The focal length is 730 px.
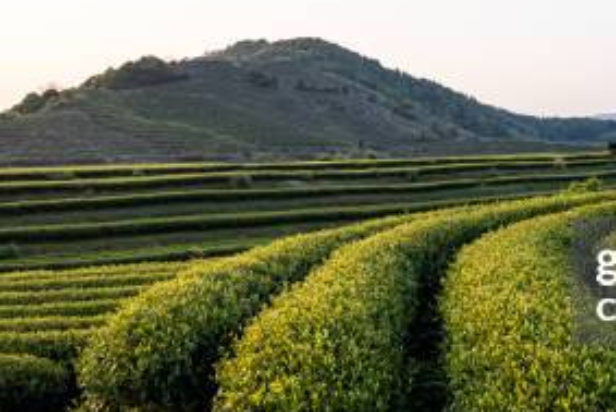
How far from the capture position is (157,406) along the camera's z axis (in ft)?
31.0

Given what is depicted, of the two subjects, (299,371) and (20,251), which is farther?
(20,251)

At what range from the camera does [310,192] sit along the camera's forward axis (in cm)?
4761

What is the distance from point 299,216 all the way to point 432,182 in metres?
13.1

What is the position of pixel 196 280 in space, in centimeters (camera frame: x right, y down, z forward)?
(-167, 114, 1233)

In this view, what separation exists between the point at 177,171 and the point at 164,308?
44975 millimetres

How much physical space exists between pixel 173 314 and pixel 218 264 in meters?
4.17

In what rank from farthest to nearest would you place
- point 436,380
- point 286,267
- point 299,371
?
point 286,267
point 436,380
point 299,371

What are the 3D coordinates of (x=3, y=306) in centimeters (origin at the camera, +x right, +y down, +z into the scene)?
(-705, 229, 1960)

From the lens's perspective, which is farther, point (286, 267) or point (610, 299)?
point (286, 267)

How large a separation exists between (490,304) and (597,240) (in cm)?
540

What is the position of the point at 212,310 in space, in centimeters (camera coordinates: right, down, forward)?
(-124, 141, 1074)

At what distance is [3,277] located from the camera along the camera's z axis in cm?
2465

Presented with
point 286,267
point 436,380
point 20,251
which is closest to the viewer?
point 436,380

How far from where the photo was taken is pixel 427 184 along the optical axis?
4989 centimetres

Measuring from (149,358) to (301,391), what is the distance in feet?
9.01

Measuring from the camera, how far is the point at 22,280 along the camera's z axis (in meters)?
23.7

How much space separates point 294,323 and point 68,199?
37.7 meters

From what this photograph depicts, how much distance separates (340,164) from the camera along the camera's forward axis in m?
58.7

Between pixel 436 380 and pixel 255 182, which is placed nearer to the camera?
pixel 436 380

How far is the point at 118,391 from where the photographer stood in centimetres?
949

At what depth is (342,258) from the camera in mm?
13516

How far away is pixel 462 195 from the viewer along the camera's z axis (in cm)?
4729
